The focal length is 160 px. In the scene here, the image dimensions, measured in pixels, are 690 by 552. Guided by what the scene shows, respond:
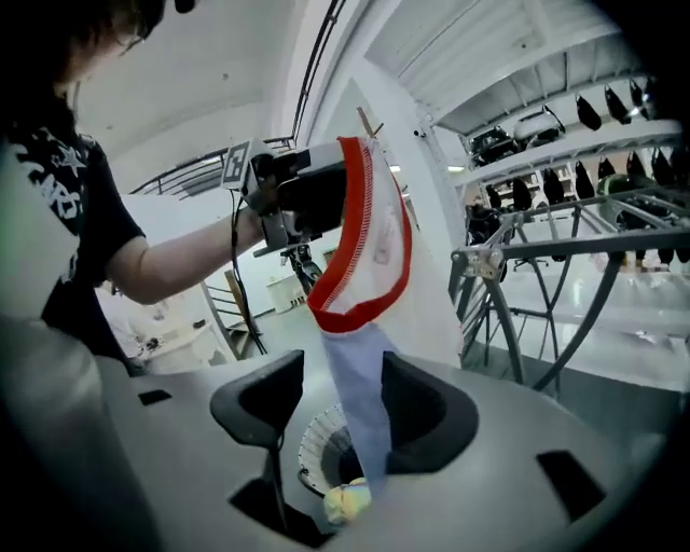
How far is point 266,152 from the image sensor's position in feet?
0.471

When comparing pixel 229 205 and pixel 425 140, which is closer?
pixel 425 140

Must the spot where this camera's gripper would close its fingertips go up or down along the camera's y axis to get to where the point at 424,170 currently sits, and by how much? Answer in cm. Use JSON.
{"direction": "up", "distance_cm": 68.4}

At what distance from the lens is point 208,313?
49.00 inches

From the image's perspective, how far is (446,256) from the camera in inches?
38.26

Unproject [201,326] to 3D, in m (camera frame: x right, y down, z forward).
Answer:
(-1.238, 0.476, 1.103)

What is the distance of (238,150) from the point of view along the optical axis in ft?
0.501

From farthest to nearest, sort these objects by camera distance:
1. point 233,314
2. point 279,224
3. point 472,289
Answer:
point 233,314 > point 472,289 > point 279,224

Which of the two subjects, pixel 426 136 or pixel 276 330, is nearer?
pixel 426 136

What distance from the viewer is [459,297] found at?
31.9cm

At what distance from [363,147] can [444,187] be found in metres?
1.072

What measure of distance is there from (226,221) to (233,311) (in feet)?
10.674

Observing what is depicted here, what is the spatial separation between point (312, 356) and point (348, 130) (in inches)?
119.02

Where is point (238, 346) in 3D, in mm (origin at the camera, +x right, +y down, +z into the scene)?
(-1572, 1126, 2057)

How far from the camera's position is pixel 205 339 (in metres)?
1.017

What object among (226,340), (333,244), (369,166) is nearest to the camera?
(369,166)

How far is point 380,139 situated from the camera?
8.122 ft

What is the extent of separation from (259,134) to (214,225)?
6.909 meters

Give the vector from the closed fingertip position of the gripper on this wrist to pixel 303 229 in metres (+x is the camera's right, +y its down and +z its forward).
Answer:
(-0.045, -0.106, 0.093)

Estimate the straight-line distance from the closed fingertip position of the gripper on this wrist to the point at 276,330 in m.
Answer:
3.024

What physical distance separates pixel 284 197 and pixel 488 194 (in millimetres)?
1709

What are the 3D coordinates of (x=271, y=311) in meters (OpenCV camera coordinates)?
(-1.905, 1.040, 3.975)

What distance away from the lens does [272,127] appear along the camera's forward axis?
4028mm

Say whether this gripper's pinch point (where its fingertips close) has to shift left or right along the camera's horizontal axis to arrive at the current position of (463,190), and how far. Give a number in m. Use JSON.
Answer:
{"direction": "right", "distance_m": 0.782}

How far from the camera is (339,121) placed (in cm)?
151.5

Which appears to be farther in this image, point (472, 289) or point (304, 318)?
point (304, 318)

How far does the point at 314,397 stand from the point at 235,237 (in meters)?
1.348
